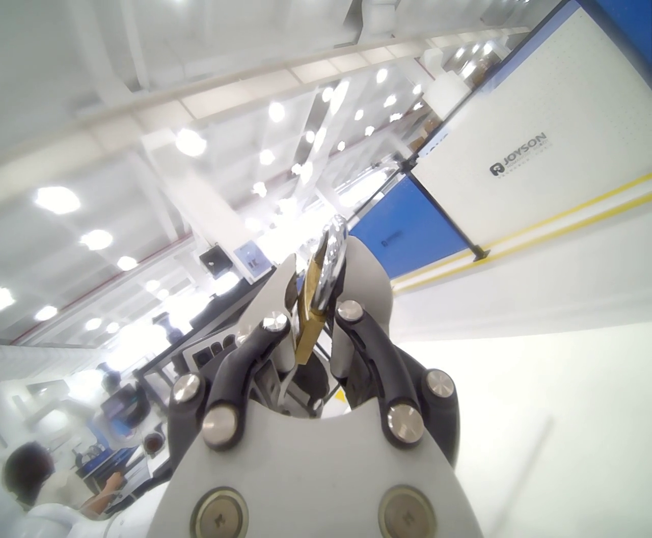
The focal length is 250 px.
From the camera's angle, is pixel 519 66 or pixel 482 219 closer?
pixel 519 66

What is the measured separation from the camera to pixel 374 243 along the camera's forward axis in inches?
130.41

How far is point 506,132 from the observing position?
1.60 m

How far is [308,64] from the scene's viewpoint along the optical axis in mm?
3136

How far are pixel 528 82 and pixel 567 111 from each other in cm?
28.6

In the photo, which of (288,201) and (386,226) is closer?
(386,226)

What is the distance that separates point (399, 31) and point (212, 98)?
3.71 m

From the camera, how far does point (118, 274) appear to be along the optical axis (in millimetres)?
3947

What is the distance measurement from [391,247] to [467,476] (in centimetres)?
298.6

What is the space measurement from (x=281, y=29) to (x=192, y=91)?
1.46 m

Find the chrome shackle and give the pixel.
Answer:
(332,254)

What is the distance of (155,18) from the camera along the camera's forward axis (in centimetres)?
204.7

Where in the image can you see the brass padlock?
(307, 316)

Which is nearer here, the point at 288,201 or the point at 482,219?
the point at 482,219

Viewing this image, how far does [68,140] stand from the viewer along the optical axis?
1954 mm

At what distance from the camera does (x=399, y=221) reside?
9.179 feet

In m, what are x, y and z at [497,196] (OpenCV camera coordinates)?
(1.433, -0.504, 1.885)

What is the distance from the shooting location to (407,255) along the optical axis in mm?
3023

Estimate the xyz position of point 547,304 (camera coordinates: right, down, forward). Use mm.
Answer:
(1216, 237, 1225)
